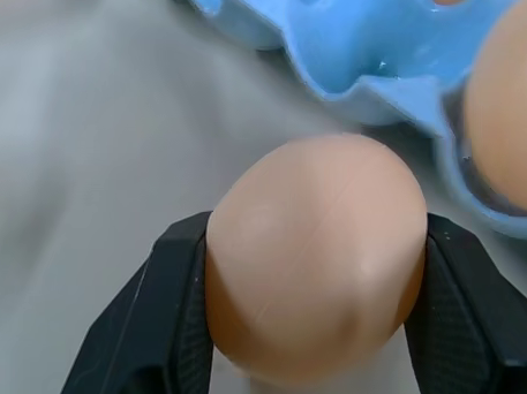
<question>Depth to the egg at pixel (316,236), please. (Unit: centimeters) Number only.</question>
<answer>7.1</answer>
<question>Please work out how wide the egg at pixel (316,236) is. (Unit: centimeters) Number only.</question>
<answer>3.6</answer>
